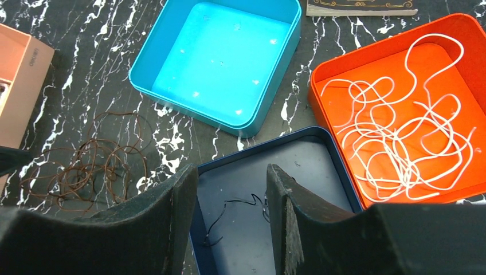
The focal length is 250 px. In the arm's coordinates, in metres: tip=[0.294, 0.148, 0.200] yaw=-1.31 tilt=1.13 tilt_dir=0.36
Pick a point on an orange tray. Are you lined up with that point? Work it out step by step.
Orange tray: pixel (373, 62)
Where the gripper would land, going straight down: (266, 187)
Gap right in the image ~ 0.149 m
Gap up in the image ~ 0.157 m
Image right, in the arm's axes = (cos(yaw), sin(yaw)) = (cos(-1.31), sin(-1.31)) = (0.258, -0.966)
Image up, in the arm's axes = (-sin(yaw), cos(yaw)) = (0.966, 0.258)
Move = gap right * image right + gap up * image up = 0.149 * (0.258, -0.966) + 0.157 * (0.966, 0.258) = (0.190, -0.103) m
Goal = tip + move = (0.294, 0.148) + (0.190, -0.103) = (0.484, 0.045) m
Length of the move = sqrt(0.190**2 + (-0.103)**2) = 0.216 m
Lined up (within 0.02 m)? 0.216 >= 0.02, so no
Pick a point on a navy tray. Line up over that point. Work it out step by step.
Navy tray: pixel (302, 151)
Where the gripper would land, going straight down: (266, 187)
Gap right in the image ~ 0.049 m
Gap up in the image ~ 0.044 m
Image right, in the arm's axes = (cos(yaw), sin(yaw)) = (cos(-1.31), sin(-1.31)) = (0.258, -0.966)
Image up, in the arm's axes = (-sin(yaw), cos(yaw)) = (0.966, 0.258)
Move = gap right * image right + gap up * image up = 0.049 * (0.258, -0.966) + 0.044 * (0.966, 0.258) = (0.055, -0.036) m
Goal = tip + move = (0.294, 0.148) + (0.055, -0.036) = (0.349, 0.112) m
Length of the move = sqrt(0.055**2 + (-0.036)**2) = 0.066 m
Already lined up (within 0.02 m)? 0.066 >= 0.02, so no
